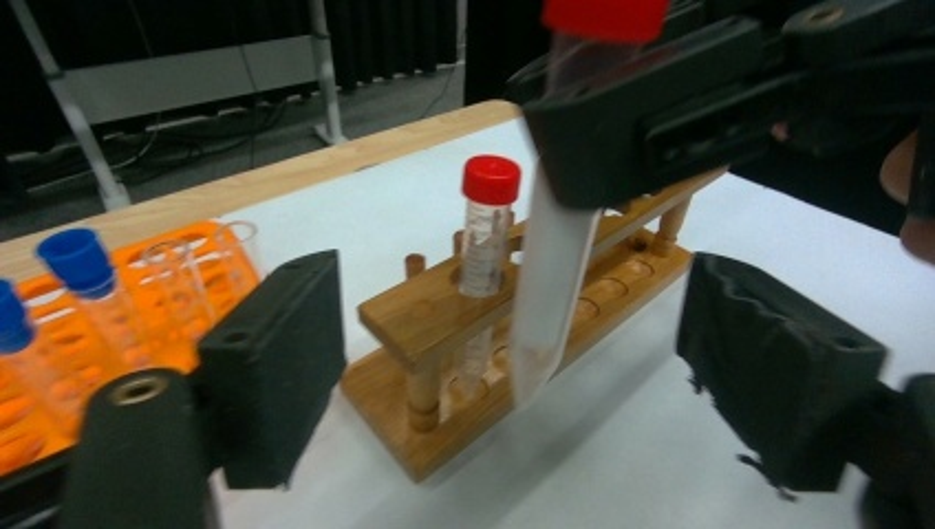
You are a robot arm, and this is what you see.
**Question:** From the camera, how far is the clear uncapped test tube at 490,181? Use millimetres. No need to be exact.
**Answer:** Approximately 165 mm.

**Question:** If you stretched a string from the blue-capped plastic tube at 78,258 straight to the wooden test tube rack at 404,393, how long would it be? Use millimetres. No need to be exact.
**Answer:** It comes to 140 mm.

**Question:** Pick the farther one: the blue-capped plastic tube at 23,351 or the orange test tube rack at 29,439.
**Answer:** I'd go with the orange test tube rack.

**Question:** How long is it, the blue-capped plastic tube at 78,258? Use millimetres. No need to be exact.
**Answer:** around 55 mm

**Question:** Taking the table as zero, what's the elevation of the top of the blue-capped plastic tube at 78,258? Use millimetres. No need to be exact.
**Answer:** Its top is 119 mm up.

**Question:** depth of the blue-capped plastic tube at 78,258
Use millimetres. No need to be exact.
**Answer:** Close to 146 mm.

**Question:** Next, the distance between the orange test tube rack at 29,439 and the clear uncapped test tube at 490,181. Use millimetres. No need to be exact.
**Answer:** Roughly 190 mm in a straight line.

